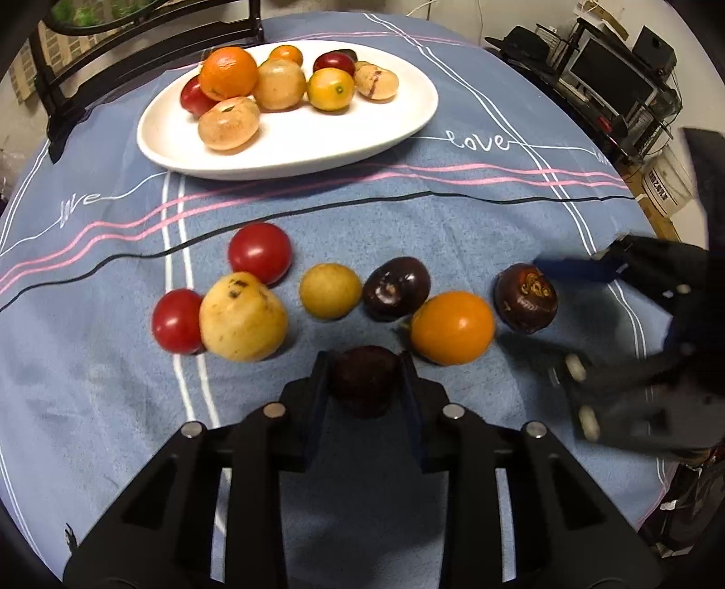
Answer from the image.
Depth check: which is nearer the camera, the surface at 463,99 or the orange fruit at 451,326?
orange fruit at 451,326
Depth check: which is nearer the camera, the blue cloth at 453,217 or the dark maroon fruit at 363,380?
dark maroon fruit
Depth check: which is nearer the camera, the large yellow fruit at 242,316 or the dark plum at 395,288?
large yellow fruit
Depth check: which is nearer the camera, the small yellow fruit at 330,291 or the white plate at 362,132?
small yellow fruit
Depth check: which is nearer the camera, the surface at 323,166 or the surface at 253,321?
surface at 253,321
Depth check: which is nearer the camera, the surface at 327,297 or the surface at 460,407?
surface at 460,407
